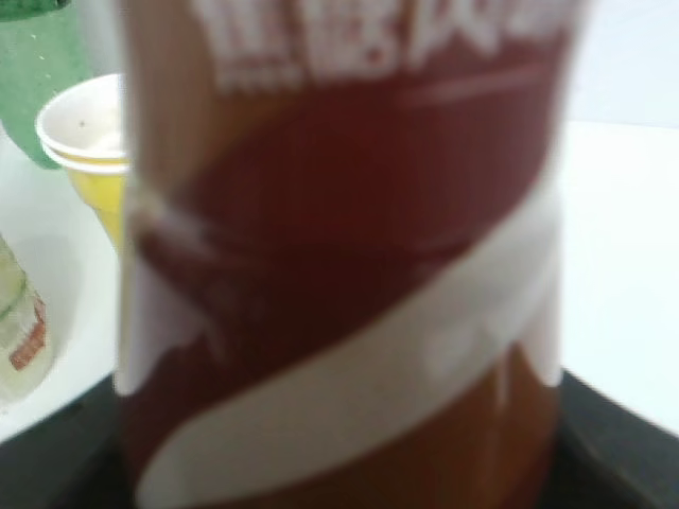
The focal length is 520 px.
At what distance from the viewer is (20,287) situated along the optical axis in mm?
194

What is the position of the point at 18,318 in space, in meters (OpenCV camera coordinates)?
(-0.119, 0.031, 0.194)

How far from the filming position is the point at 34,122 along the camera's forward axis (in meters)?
0.31

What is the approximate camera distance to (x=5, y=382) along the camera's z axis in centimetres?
19.8

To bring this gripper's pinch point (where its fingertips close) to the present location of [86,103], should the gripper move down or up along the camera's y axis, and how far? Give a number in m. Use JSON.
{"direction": "up", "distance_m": 0.084}

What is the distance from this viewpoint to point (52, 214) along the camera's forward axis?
29.6 centimetres

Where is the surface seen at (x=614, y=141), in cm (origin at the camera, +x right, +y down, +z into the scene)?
(18.2, -6.2, 34.9)

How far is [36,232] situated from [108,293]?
69 millimetres

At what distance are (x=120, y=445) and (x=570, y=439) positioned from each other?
0.06 metres

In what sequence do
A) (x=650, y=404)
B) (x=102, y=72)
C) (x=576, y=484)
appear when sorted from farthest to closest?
(x=102, y=72)
(x=650, y=404)
(x=576, y=484)

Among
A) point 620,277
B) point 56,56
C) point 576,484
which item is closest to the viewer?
point 576,484

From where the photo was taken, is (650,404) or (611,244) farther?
(611,244)

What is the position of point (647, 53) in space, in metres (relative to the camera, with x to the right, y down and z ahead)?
(0.193, -0.115, 0.332)

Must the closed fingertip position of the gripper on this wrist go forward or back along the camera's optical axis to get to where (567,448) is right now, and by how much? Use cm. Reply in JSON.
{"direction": "back", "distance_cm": 5.4}

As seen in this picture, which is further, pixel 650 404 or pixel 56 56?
pixel 56 56

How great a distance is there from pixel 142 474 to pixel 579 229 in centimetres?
26.7

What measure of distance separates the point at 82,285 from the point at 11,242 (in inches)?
2.25

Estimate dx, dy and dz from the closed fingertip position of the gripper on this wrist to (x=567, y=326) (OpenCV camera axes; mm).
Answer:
(102, 16, 114)

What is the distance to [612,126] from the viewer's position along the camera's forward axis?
0.36 meters

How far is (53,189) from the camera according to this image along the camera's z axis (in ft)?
1.03

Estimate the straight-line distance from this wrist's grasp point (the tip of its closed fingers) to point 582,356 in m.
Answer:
0.15

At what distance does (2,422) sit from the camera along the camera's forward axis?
20.1 cm

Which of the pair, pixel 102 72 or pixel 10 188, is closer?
pixel 10 188

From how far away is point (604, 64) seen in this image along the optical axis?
13.43 inches

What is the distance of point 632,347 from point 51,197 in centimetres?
31.4

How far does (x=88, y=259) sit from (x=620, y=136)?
338mm

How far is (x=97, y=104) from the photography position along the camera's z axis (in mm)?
237
